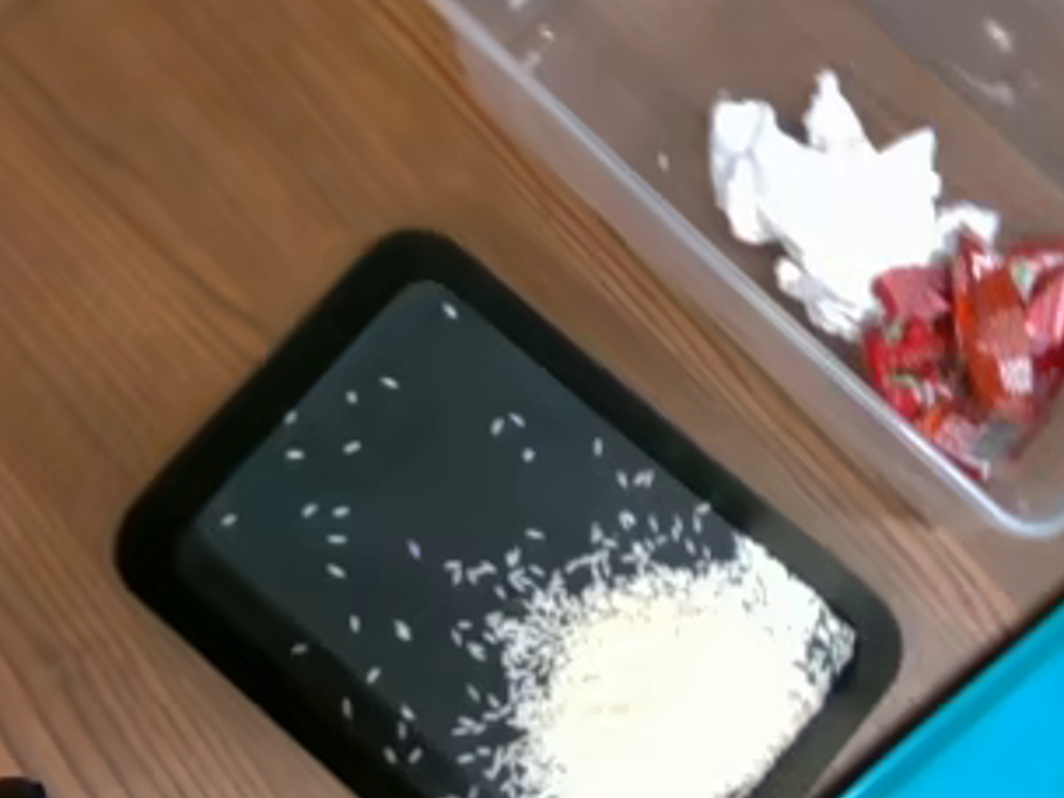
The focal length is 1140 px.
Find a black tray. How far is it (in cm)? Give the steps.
Pixel: (456, 425)
Edges: (354, 785), (669, 428)
Span in pixels = √((669 - 354)² + (785 - 428)²) = 476 px
Physical span ≈ 19.6 cm
Distance from the camera = focal length × physical span / span in pixels = 1140 × 19.6 / 476 = 46.9 cm
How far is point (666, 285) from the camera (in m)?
0.50
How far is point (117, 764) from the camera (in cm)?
46.3
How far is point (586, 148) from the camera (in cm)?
42.1
